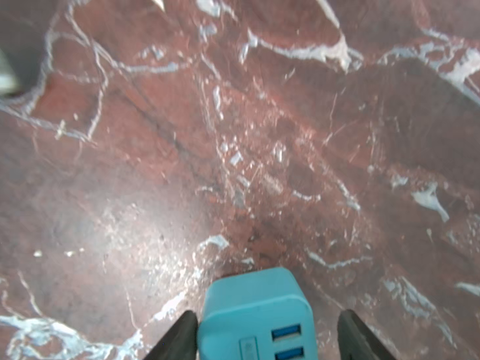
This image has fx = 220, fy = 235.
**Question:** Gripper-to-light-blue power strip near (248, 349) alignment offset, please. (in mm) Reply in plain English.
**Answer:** To line the gripper up with the light-blue power strip, it should move 8 mm left and 0 mm down.

